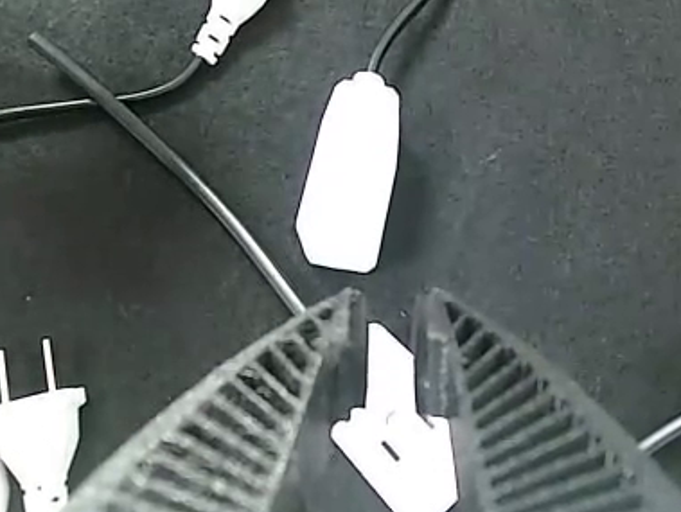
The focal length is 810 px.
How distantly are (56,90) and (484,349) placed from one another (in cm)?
19.2

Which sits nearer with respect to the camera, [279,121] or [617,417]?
[617,417]

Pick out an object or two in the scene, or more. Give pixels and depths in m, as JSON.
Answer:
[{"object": "small white outlet socket", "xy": [397, 437], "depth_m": 0.206}, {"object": "longer white socket", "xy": [349, 169], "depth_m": 0.220}]

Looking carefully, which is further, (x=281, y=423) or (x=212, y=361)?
(x=212, y=361)

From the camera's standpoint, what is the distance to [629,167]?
23.8 cm

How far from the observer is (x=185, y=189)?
25.1cm

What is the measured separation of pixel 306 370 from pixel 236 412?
0.041ft

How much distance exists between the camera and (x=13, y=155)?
0.259m

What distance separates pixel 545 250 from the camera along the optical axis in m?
0.234

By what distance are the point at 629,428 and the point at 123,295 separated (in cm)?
14.7

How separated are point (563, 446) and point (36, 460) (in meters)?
0.167

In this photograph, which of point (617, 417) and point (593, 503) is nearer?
point (593, 503)

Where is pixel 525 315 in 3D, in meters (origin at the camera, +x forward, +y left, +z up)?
(0.230, -0.053, -0.017)

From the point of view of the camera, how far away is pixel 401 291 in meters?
0.235

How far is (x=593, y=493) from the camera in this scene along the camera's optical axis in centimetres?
9.0

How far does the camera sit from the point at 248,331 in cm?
23.7

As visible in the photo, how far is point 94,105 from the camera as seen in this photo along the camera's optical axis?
261mm

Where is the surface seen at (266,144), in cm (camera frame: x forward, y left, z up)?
(25.2, 2.3, 3.4)
